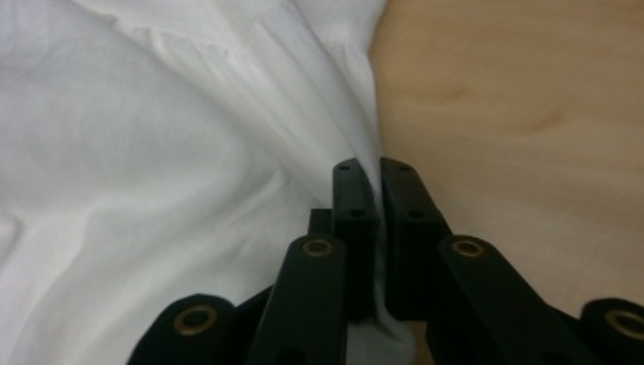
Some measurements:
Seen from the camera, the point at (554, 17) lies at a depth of 14 centimetres.
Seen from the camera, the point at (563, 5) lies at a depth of 14 centimetres.
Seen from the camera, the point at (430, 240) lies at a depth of 8 centimetres.
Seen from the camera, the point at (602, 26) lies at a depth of 13 centimetres.
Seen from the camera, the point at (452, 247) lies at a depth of 7 centimetres.
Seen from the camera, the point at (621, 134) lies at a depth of 12 centimetres.
